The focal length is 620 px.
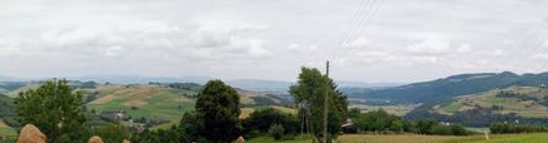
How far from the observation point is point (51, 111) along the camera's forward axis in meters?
75.1

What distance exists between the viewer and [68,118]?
76378 mm

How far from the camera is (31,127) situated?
35.1 m

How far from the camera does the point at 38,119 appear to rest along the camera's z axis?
245 ft

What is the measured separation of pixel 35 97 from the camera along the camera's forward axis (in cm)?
7526

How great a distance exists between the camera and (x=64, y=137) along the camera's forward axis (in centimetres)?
7769
